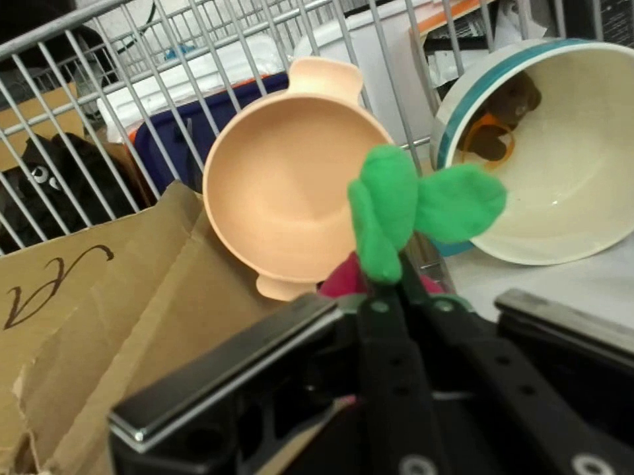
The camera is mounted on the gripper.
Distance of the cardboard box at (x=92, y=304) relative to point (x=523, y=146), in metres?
0.265m

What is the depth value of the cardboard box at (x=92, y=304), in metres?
0.209m

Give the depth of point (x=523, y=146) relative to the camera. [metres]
0.311m

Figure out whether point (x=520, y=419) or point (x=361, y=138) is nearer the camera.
Point (x=520, y=419)

